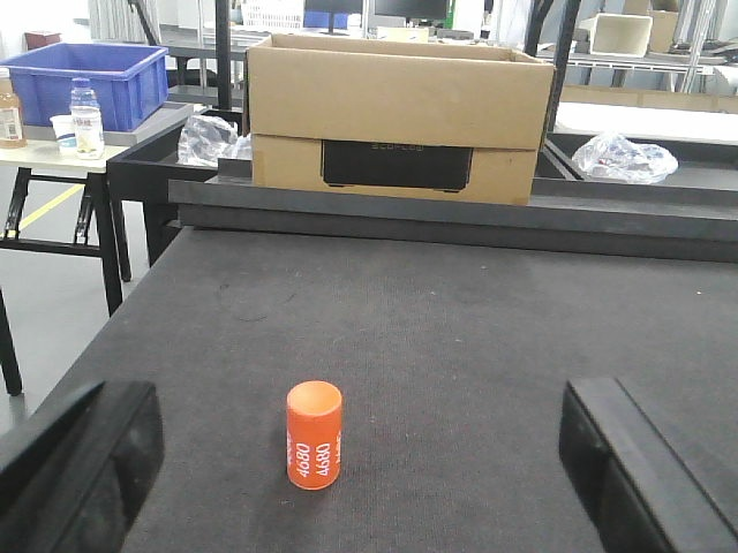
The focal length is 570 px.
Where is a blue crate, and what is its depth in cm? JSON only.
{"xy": [129, 97], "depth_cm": 145.4}
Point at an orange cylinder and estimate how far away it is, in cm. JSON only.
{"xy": [314, 436], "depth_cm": 43.7}
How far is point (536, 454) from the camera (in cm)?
52.5
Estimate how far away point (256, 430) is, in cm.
53.1
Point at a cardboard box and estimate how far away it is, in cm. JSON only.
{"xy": [398, 115], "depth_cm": 89.4}
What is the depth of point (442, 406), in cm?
57.7
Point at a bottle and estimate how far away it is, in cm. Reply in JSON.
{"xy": [84, 115], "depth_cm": 130.6}
